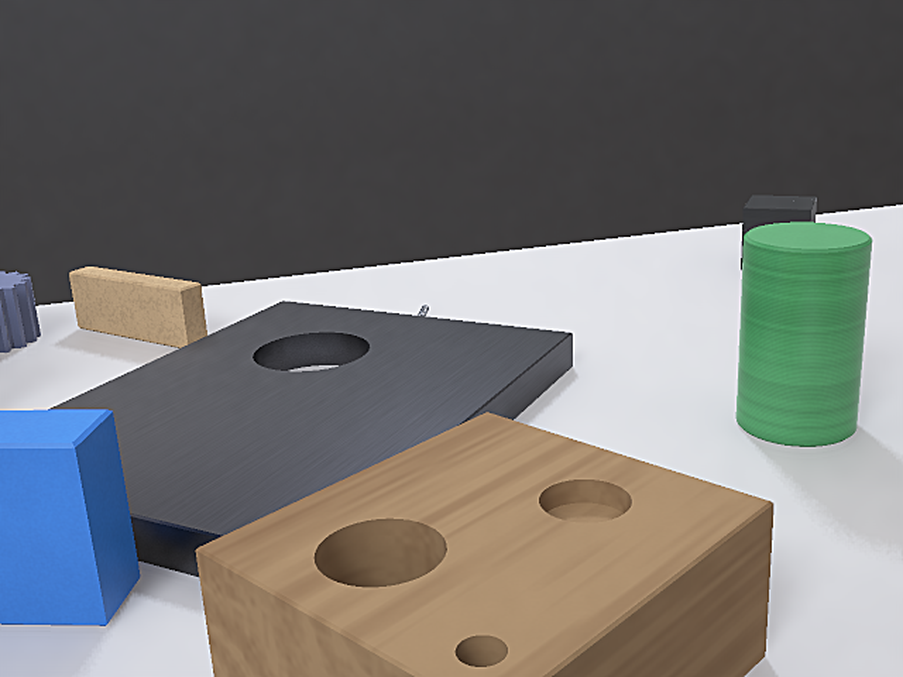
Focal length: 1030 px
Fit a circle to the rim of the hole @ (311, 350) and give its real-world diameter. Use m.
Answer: 0.04 meters
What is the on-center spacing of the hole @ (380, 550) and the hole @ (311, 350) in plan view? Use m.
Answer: 0.17 meters
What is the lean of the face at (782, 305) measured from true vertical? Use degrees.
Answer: 0°
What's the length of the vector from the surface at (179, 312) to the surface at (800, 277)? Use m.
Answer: 0.22 meters
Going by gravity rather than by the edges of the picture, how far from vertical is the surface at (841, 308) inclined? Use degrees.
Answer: 0°
